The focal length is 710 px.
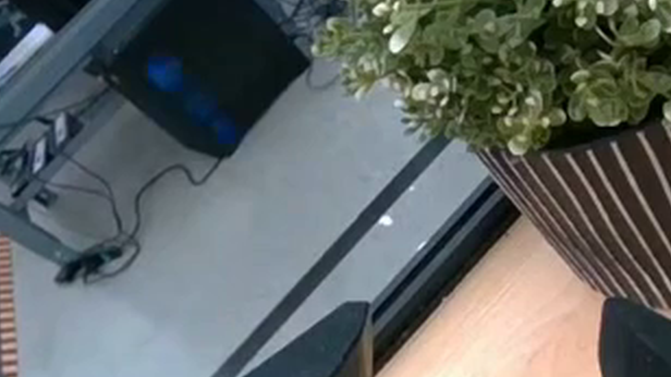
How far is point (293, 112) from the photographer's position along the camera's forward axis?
2.296 meters

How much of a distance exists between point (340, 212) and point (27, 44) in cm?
116.2

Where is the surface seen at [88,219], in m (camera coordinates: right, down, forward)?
(-0.892, 0.115, 2.728)

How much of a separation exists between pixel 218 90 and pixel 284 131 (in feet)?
0.778

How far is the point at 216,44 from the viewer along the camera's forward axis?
2216 millimetres

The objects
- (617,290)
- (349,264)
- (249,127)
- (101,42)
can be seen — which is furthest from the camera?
(249,127)

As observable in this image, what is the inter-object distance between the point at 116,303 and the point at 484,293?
2.050 meters

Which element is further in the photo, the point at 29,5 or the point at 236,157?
the point at 236,157

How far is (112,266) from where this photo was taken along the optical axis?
2403 mm

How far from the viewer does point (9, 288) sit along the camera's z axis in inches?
109.99

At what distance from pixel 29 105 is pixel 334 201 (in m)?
1.024

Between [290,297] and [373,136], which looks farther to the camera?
[373,136]

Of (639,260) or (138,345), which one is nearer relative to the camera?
(639,260)

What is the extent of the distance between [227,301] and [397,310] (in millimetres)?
1580

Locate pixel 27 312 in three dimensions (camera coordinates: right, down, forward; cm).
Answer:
(-105.5, 43.4, 259.2)

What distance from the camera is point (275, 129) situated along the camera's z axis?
2.288 metres

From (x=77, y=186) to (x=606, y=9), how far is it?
298.7 centimetres

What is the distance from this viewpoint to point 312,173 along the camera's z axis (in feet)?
6.635

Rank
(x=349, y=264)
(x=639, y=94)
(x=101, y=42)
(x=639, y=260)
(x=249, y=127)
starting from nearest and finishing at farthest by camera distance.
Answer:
(x=639, y=94) → (x=639, y=260) → (x=349, y=264) → (x=101, y=42) → (x=249, y=127)

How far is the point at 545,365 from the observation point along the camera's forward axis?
309 mm

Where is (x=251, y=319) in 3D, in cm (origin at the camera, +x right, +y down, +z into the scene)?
(-20.2, 32.7, 179.7)

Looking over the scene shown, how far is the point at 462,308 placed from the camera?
1.183 ft

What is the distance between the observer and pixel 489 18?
0.609ft
